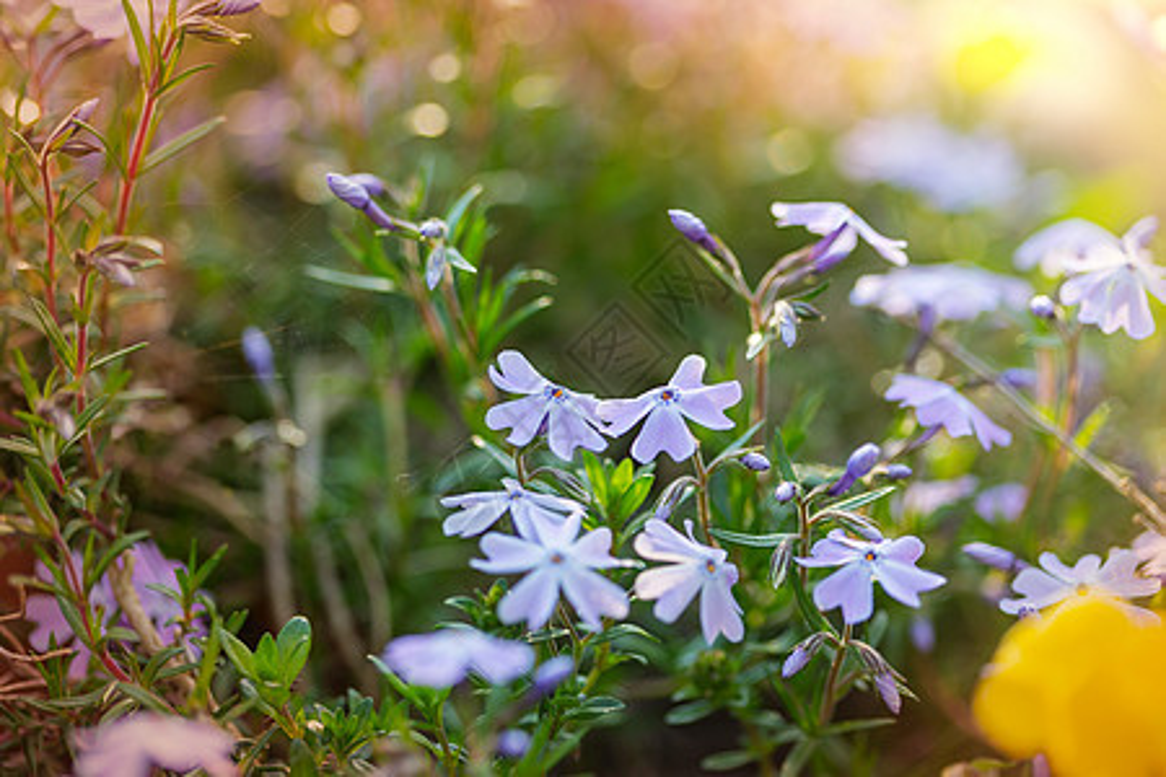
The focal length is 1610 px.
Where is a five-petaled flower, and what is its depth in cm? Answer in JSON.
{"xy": [555, 571], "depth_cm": 18.0}
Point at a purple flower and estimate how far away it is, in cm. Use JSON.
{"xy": [939, 291], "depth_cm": 24.2}
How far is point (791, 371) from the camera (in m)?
0.29
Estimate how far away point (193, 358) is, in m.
0.26
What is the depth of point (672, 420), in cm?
19.3
